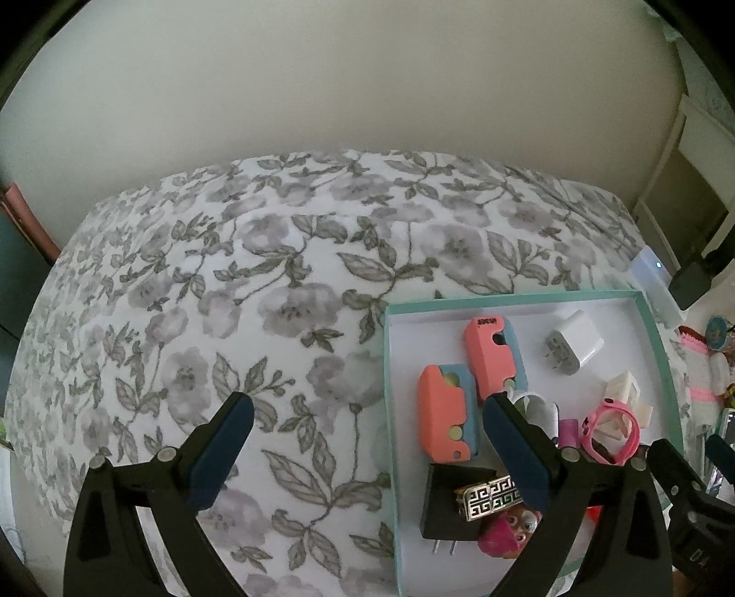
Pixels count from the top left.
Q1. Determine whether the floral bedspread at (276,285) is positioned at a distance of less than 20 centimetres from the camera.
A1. No.

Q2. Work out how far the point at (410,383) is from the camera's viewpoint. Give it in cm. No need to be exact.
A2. 21 centimetres.

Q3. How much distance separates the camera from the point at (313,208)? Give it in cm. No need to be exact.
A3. 32 centimetres.

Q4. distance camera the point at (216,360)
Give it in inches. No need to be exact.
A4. 9 inches.

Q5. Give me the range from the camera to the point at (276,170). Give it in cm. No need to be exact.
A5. 37 centimetres.

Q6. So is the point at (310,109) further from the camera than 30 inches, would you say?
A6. No.

